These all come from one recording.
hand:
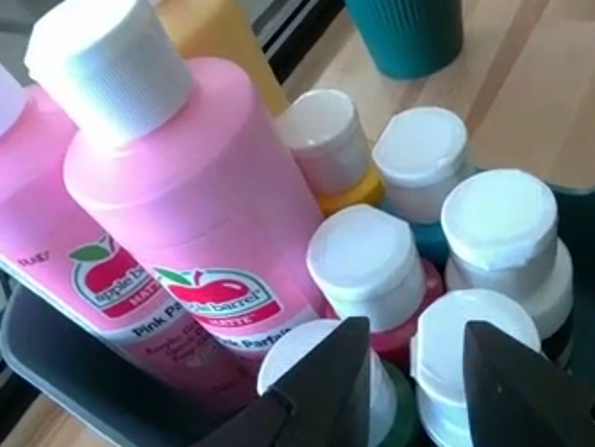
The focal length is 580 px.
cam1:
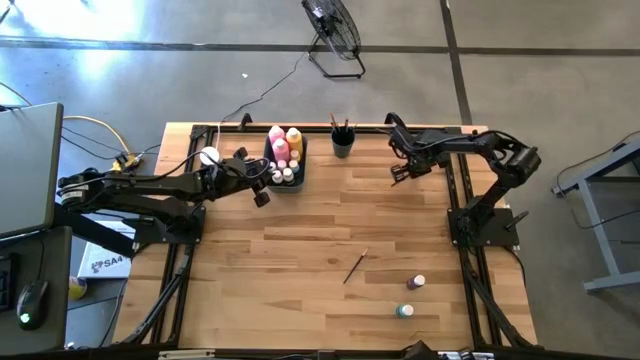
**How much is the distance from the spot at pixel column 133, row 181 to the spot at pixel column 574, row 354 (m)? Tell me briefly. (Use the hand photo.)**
I'd say 0.165 m.

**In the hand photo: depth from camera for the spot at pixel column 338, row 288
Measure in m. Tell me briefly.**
0.138 m.

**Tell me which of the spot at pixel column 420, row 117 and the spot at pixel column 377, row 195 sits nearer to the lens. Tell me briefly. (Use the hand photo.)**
Going with the spot at pixel column 420, row 117.

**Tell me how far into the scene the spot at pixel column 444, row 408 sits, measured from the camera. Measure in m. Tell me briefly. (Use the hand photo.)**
I'd say 0.114 m.

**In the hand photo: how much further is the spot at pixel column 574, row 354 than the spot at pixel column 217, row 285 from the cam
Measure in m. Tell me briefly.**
Roughly 0.054 m.

